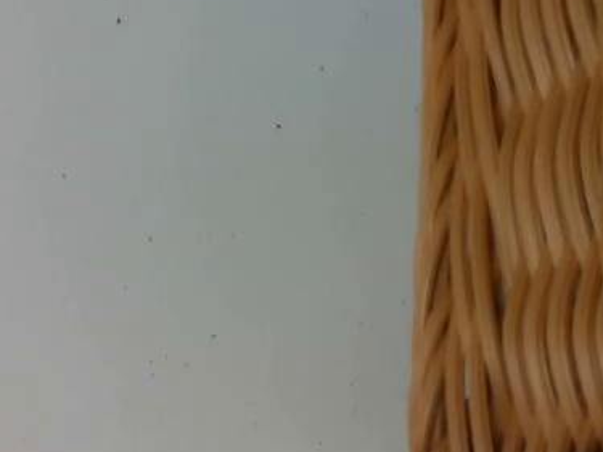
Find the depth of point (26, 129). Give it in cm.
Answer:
24.7
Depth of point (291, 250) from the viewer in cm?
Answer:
26.9
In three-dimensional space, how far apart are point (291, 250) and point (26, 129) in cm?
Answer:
7.6
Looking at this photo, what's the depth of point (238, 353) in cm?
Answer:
25.6
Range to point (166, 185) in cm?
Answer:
25.9
